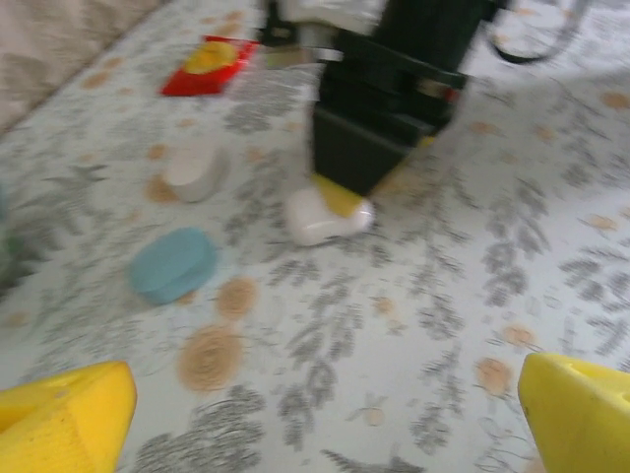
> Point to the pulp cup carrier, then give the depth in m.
Not found
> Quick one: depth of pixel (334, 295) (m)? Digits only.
0.245
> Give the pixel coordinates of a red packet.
(209, 63)
